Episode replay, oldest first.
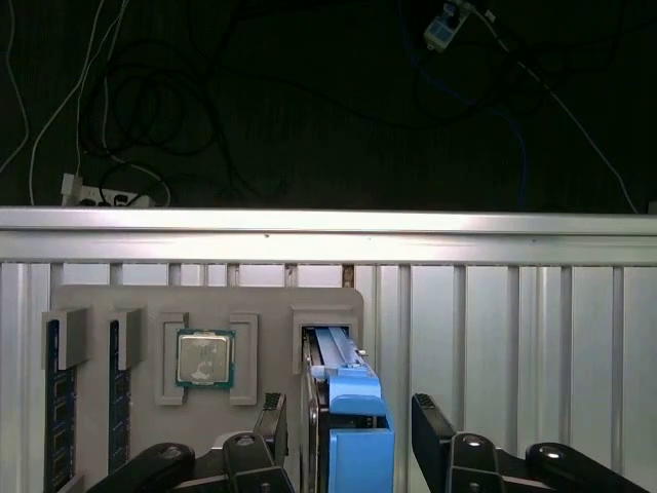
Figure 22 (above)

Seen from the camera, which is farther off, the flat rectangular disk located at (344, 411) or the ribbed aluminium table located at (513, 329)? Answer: ribbed aluminium table
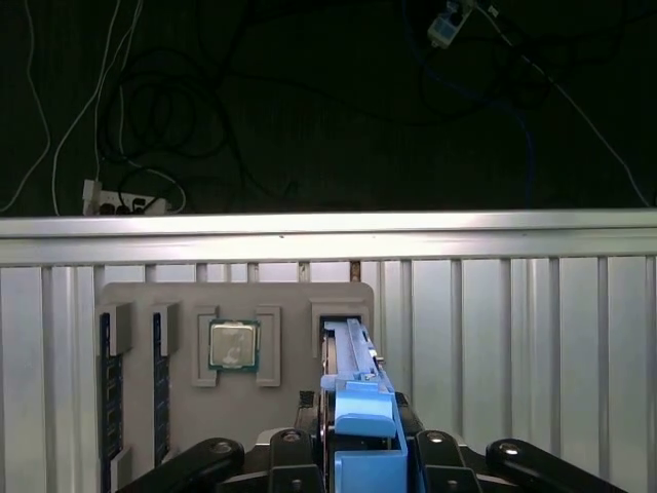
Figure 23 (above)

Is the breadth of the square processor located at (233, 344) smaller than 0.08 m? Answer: yes
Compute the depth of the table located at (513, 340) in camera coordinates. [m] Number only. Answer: 0.324
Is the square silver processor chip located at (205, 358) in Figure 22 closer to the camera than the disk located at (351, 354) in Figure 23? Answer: no
